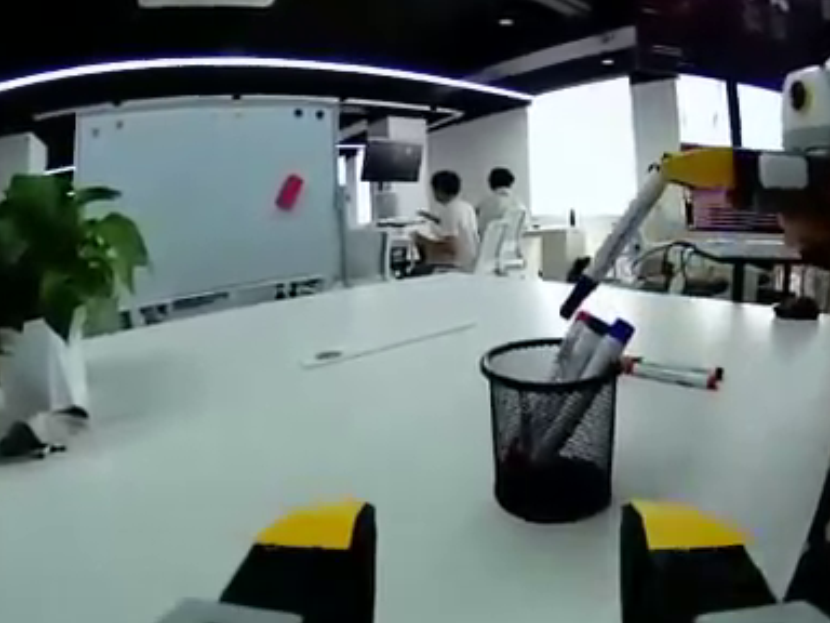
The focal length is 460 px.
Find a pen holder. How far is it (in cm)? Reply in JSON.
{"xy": [554, 427], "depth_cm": 25.5}
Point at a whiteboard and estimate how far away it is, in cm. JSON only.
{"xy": [199, 171], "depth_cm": 114.0}
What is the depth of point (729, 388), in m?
0.450
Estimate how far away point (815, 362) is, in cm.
48.6
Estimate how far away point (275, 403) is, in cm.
47.0
